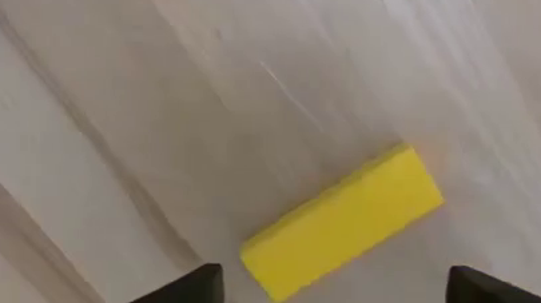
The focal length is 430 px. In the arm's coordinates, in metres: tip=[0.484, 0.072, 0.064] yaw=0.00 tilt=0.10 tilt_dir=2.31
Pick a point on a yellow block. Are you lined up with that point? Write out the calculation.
Yellow block: at (385, 195)
Going straight down, the gripper lands at: (338, 217)
Offset right in the image ≈ 0.015 m
Offset up in the image ≈ 0.010 m
Image right, in the arm's axes = (cos(yaw), sin(yaw)) = (cos(0.00), sin(0.00)) = (1.000, 0.000)
Image up, in the arm's axes = (-sin(yaw), cos(yaw)) = (0.000, 1.000)
Move = offset right × image right + offset up × image up = 0.015 × (1.000, 0.000) + 0.010 × (0.000, 1.000) = (0.015, 0.010) m
Goal = tip + move = (0.484, 0.072) + (0.015, 0.010) = (0.499, 0.082) m
Length of the move = √(0.015² + 0.010²) = 0.018 m
Lined up (within 0.02 m)? 0.018 < 0.02, so yes
